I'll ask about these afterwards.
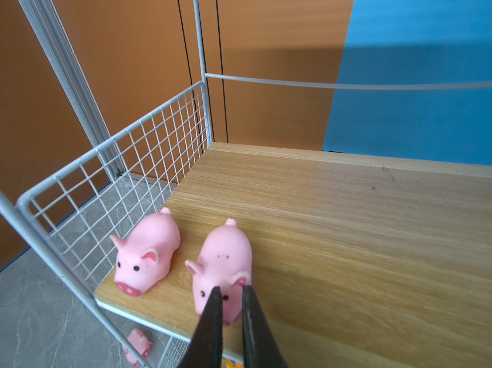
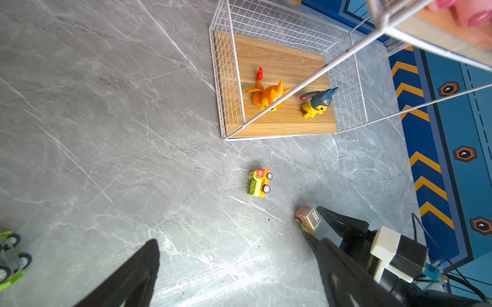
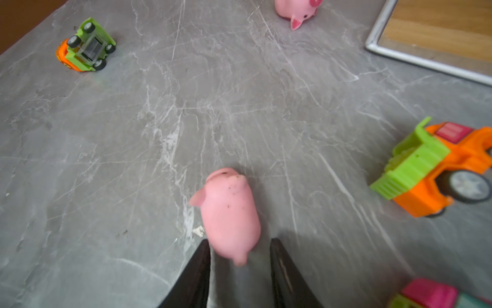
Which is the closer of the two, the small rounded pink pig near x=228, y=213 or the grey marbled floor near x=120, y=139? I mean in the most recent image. the small rounded pink pig
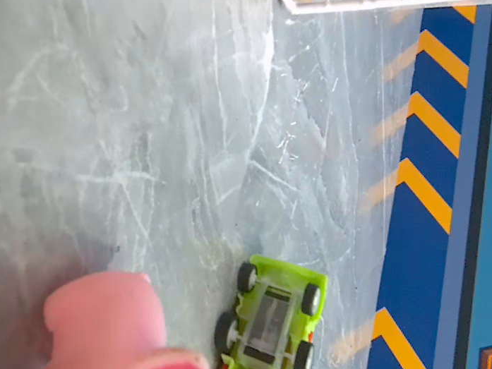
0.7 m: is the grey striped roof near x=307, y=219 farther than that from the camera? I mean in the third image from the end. no
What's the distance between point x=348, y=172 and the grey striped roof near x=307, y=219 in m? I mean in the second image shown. approx. 0.206 m
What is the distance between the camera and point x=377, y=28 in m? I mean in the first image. approx. 0.290 m
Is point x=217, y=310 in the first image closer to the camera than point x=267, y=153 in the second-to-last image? yes
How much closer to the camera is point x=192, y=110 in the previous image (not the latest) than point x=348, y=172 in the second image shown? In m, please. 0.287 m
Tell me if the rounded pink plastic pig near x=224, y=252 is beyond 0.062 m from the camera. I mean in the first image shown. yes
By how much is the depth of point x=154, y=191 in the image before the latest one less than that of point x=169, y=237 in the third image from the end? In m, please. 0.118 m
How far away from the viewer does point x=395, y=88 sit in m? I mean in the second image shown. approx. 0.675 m
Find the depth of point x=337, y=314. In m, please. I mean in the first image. approx. 0.112 m
